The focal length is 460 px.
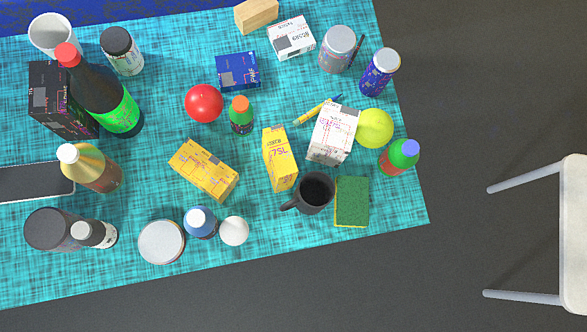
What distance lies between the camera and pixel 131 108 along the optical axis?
2.734 feet

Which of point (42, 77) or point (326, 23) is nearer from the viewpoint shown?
point (42, 77)

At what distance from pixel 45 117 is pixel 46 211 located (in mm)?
159

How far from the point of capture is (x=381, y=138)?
894 millimetres

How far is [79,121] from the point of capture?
814mm

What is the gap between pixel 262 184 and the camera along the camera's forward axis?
0.921 m

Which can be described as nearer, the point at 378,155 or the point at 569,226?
the point at 378,155

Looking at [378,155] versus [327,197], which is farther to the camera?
[378,155]

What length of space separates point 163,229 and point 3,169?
0.335 metres

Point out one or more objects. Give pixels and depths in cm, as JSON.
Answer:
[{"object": "cup", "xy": [52, 33], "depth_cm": 91.0}, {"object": "box", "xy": [278, 158], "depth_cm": 77.0}, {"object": "bottle", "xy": [399, 157], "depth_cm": 84.7}]

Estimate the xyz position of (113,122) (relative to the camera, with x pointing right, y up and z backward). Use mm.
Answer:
(-324, 78, -821)

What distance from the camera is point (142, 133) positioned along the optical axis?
924mm

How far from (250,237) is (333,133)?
0.264m

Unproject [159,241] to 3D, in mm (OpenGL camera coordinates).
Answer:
(-248, -139, -846)

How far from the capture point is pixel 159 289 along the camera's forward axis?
61.16 inches

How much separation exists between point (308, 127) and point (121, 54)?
39.0 centimetres

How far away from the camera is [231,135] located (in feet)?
3.079

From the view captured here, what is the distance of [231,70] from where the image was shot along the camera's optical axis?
938mm
